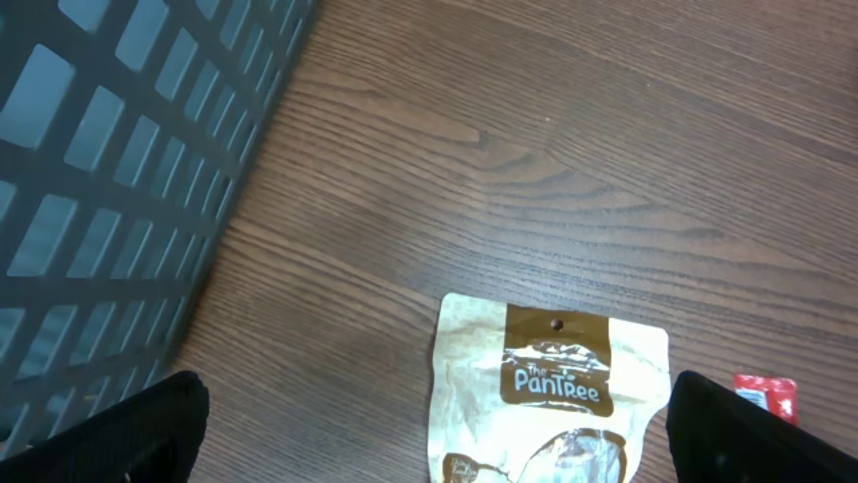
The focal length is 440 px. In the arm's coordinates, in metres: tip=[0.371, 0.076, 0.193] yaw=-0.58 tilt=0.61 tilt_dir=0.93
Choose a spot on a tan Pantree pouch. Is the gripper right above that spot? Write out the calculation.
Tan Pantree pouch: at (553, 389)
Spot straight below the gripper: (415, 337)
Gap right in the image ~ 0.090 m
Gap up in the image ~ -0.033 m
Image right, in the arm's axes = (cos(yaw), sin(yaw)) = (cos(-0.58), sin(-0.58)) = (0.836, -0.548)
Image up, in the arm's axes = (-sin(yaw), cos(yaw)) = (0.548, 0.836)
Move = gap right * image right + gap up * image up = 0.090 * (0.836, -0.548) + (-0.033) * (0.548, 0.836) = (0.057, -0.077) m
New position = tip + move = (0.371, 0.076) + (0.057, -0.077) = (0.428, -0.001) m
Distance to move = sqrt(0.057**2 + (-0.077)**2) = 0.096 m
Lined up (within 0.02 m)? 0.096 >= 0.02, so no
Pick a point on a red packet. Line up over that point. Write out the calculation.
Red packet: at (770, 391)
Spot straight below the gripper: (415, 337)
Gap right in the image ~ 0.245 m
Gap up in the image ~ -0.036 m
Image right, in the arm's axes = (cos(yaw), sin(yaw)) = (cos(-0.58), sin(-0.58)) = (0.836, -0.548)
Image up, in the arm's axes = (-sin(yaw), cos(yaw)) = (0.548, 0.836)
Move = gap right * image right + gap up * image up = 0.245 * (0.836, -0.548) + (-0.036) * (0.548, 0.836) = (0.185, -0.164) m
New position = tip + move = (0.371, 0.076) + (0.185, -0.164) = (0.556, -0.088) m
Distance to move = sqrt(0.185**2 + (-0.164)**2) = 0.247 m
Lined up before the move (within 0.02 m)? 0.247 >= 0.02, so no
